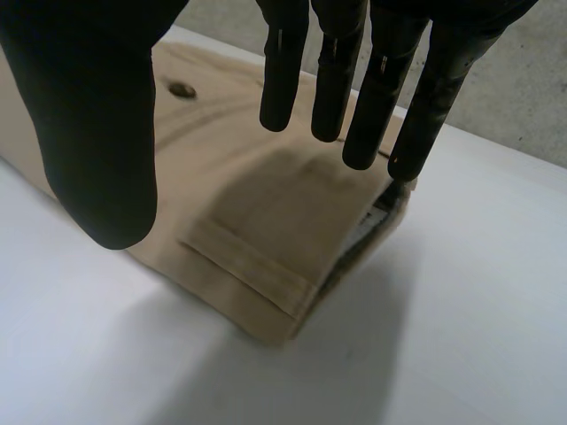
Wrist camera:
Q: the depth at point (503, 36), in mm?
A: about 510 millimeters
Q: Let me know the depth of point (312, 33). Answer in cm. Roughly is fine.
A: about 64 centimeters
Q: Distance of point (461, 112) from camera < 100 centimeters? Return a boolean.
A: true
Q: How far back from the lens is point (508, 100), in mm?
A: about 538 millimeters
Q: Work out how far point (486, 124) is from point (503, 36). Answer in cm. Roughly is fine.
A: about 13 centimeters
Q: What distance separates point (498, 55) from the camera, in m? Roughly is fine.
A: about 0.52 meters
